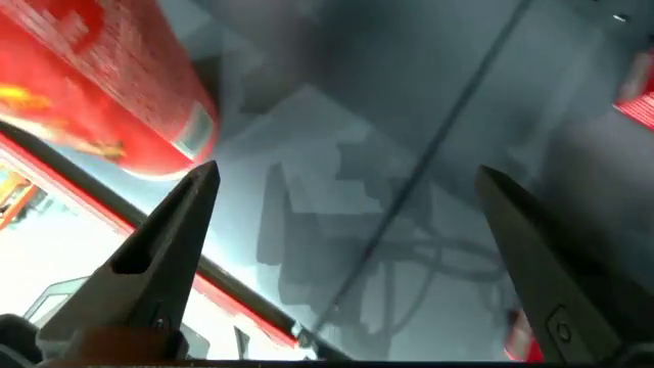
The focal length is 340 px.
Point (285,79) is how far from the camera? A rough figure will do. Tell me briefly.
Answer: About 23 centimeters from the camera.
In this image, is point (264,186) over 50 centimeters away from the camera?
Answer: No.
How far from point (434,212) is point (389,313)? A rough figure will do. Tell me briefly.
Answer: Roughly 7 centimeters in a straight line.
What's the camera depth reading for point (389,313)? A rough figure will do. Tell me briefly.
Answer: About 21 centimeters.
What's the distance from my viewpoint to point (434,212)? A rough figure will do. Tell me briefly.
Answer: Around 22 centimeters.
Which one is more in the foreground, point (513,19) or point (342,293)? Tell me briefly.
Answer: Point (342,293), it seems.
